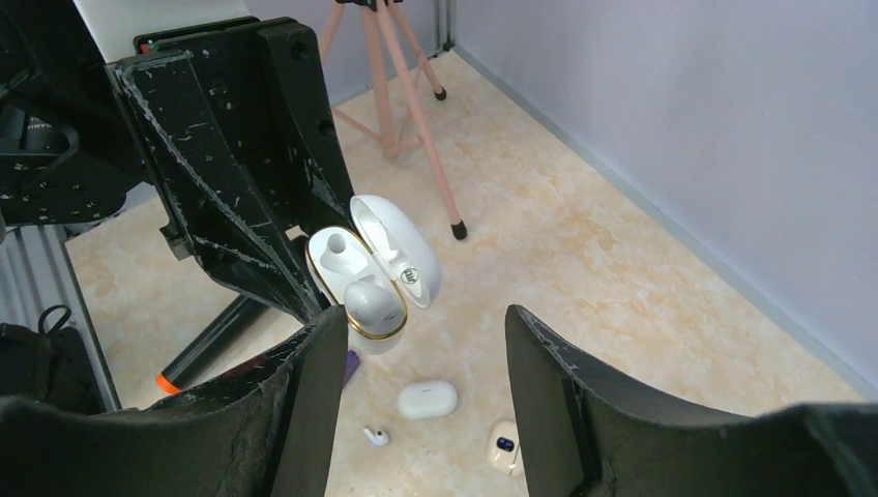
The charging case at 373,266 is positioned to the gripper's left.
For the fingertips to be even with the charging case at 373,266, the arm must advance 0.026m.
